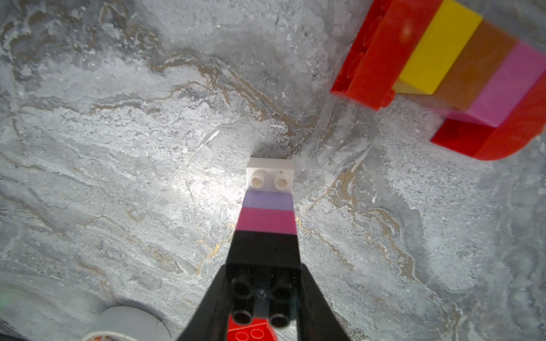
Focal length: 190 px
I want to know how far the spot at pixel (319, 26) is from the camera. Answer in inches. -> Approximately 4.0 in.
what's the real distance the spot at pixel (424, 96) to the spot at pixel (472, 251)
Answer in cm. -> About 14.0 cm apart.
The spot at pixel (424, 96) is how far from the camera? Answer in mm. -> 91 mm from the camera.
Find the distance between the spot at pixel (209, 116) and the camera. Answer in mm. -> About 121 mm from the camera.
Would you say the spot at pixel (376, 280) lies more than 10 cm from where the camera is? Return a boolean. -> true
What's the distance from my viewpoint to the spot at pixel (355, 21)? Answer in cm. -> Maybe 10.0 cm.
